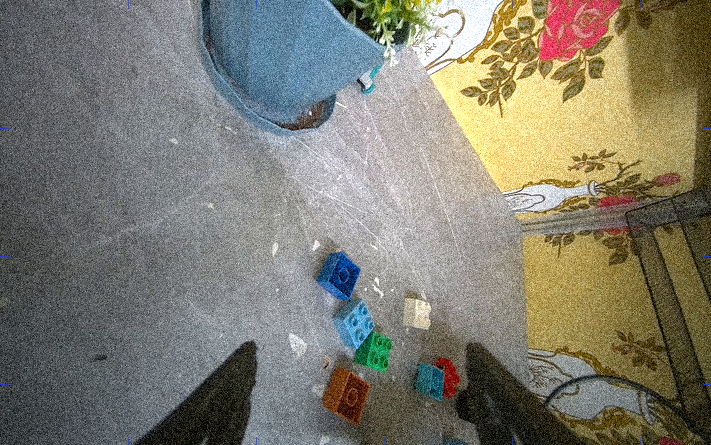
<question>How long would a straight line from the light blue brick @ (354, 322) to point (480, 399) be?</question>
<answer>169 millimetres</answer>
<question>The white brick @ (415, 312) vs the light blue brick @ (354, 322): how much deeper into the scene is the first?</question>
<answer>69 millimetres</answer>
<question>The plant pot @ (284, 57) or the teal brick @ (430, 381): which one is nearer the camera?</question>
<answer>the plant pot</answer>
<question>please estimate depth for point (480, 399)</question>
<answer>84 millimetres</answer>
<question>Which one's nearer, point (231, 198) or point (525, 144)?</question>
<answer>point (231, 198)</answer>
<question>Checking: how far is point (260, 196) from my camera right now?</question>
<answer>217 millimetres</answer>
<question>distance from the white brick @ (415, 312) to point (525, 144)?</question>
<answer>554 millimetres</answer>
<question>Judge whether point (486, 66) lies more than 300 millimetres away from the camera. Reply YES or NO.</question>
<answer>YES</answer>
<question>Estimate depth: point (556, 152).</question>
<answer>626 millimetres</answer>
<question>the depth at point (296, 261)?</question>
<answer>231 millimetres</answer>
